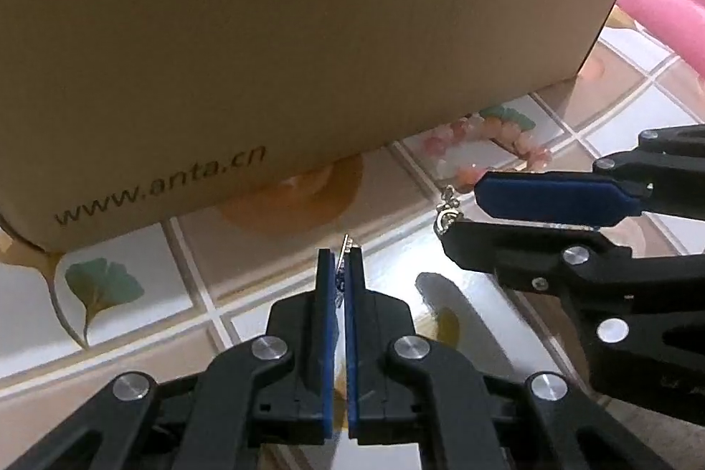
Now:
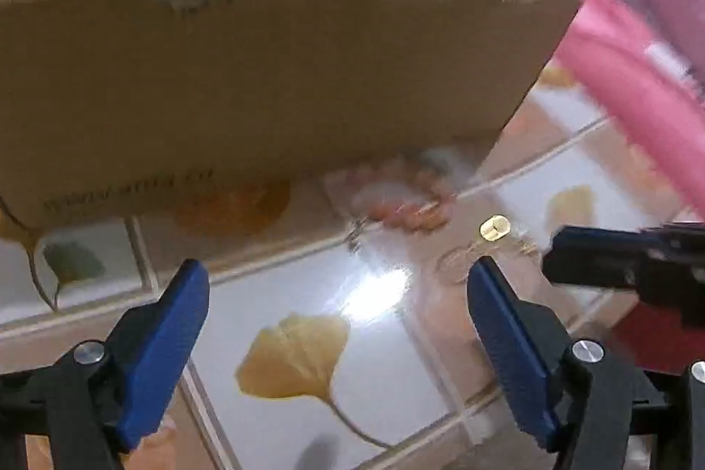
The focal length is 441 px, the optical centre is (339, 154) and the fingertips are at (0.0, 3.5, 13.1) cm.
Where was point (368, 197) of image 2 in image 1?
[454, 163]
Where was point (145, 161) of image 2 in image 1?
[177, 148]
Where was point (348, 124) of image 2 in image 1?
[422, 76]
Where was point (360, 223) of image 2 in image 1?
[450, 194]
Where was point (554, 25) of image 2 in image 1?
out of view
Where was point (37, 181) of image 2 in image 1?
[43, 184]
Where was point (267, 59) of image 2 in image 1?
out of view
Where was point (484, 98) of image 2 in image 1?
[562, 36]
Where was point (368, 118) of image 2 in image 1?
[444, 67]
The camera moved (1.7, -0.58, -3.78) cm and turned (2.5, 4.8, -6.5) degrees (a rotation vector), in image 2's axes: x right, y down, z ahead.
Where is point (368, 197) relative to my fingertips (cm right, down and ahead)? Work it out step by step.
Match in image 1: (454, 163)
Lens distortion: small
Without the rotation = (454, 163) rotated by (-2.5, -4.8, 6.5) degrees = (413, 193)
Shift in x = 413 - 368 = 45 px
Pixels from centre = 413 - 339 = 74 px
Depth = (focal length * move right - pixels from centre * move ahead) / shift = (441 * 1.7 - 74 * (-3.78)) / 45 = (749.7 - (-279.72)) / 45 = 1029.42 / 45 = 22.9 cm
Right of the camera = (x - centre x) * depth / focal length = (368 - 339) * 22.9 / 441 = 1.5 cm
Down from the camera = (y - centre y) * depth / focal length = (197 - 154) * 22.9 / 441 = 2.2 cm
Offset = (right, down, depth) - fingertips = (1.5, 2.2, 22.9) - (0.0, 3.5, 13.1) = (1.5, -1.3, 9.8) cm
Between the fingers? no
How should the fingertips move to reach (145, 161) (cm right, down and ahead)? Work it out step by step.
Match in image 1: (177, 148)
Lens distortion: too large to triangulate
Depth by eye ~ 16.0 cm
Right of the camera ~ -7.6 cm
Down from the camera ~ 0.3 cm
Offset = (right, down, depth) - fingertips = (-7.6, 0.3, 16.0) - (0.0, 3.5, 13.1) = (-7.6, -3.2, 2.9) cm
Between the fingers? no
